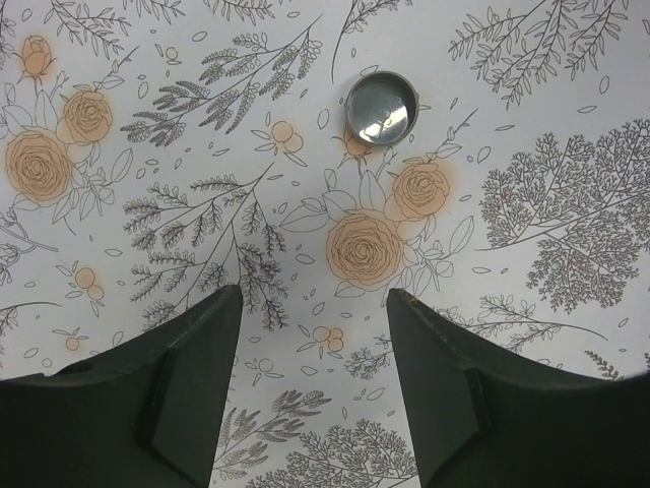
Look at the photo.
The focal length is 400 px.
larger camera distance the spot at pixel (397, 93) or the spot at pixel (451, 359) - the spot at pixel (397, 93)
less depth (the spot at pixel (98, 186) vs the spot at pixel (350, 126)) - the spot at pixel (350, 126)
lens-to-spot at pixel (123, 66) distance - 0.201 m
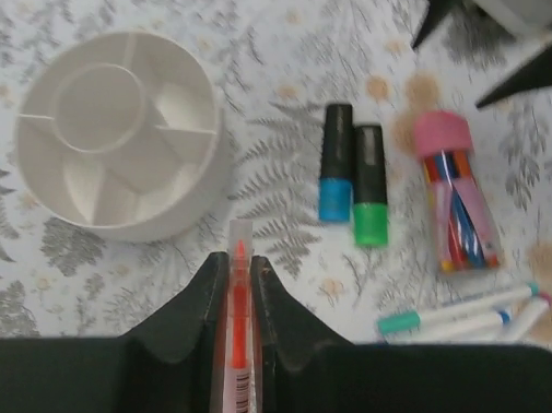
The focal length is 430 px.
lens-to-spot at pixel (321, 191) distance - 0.360 m
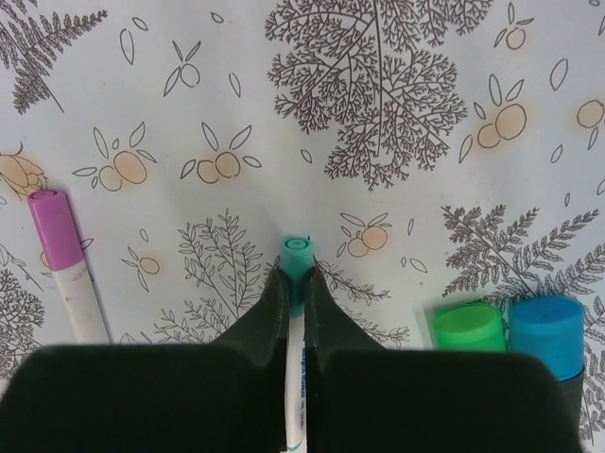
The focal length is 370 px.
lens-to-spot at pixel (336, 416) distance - 0.031 m
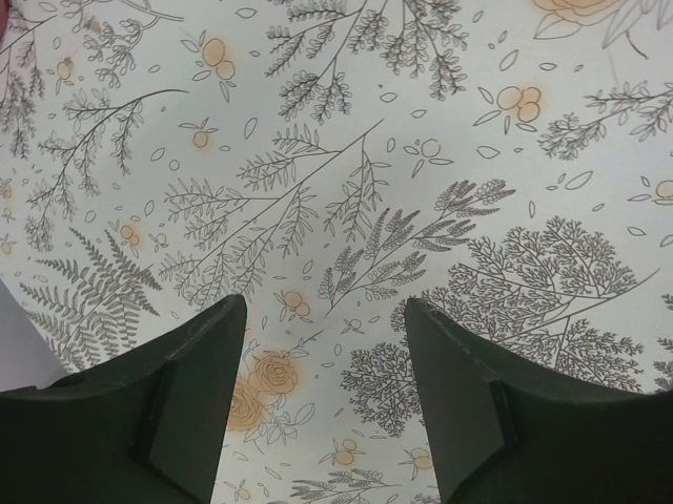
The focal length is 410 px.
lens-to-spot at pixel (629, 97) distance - 0.158 m
